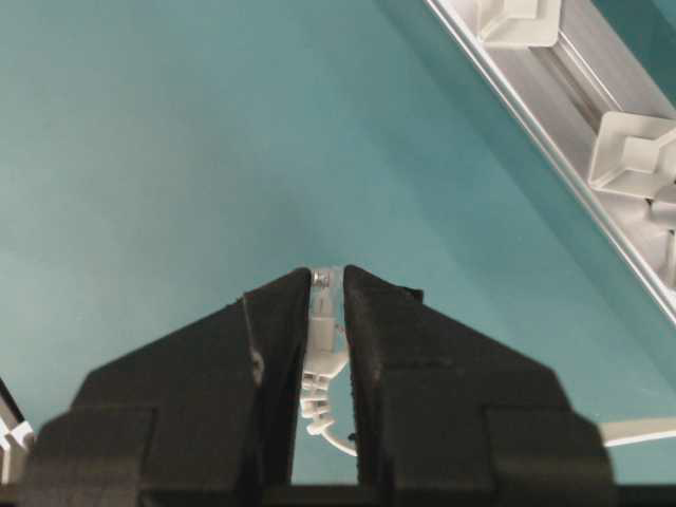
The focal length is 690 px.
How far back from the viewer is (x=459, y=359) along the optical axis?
0.088 meters

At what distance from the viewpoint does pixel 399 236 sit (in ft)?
0.706

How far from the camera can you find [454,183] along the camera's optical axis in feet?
0.691

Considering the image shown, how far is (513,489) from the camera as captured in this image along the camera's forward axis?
6.7 cm

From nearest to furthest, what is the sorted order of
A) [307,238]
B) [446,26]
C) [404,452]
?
1. [404,452]
2. [446,26]
3. [307,238]

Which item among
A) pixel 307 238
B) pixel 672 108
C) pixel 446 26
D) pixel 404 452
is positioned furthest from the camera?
pixel 307 238

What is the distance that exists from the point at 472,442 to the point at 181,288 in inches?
6.79

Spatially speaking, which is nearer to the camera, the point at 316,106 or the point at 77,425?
the point at 77,425

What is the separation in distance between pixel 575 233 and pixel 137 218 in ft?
0.463

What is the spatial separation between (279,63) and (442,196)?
67 mm

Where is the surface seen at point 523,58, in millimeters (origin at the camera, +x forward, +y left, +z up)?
(176, -49, 52)

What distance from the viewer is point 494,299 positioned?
0.211 metres

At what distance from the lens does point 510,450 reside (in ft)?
0.232

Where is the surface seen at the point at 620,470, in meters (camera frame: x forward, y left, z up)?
(0.208, -0.087, -0.063)

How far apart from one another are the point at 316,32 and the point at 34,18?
9.9 cm

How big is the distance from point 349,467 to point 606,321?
0.093 meters

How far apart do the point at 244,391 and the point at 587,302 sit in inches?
6.05

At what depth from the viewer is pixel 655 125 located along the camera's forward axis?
0.550 feet

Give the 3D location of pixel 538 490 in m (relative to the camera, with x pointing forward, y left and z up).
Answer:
(0.067, -0.020, -0.022)

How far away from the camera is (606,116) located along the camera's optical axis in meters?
0.171

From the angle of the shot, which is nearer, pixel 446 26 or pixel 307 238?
pixel 446 26

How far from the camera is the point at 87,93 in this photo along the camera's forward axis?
0.764 ft
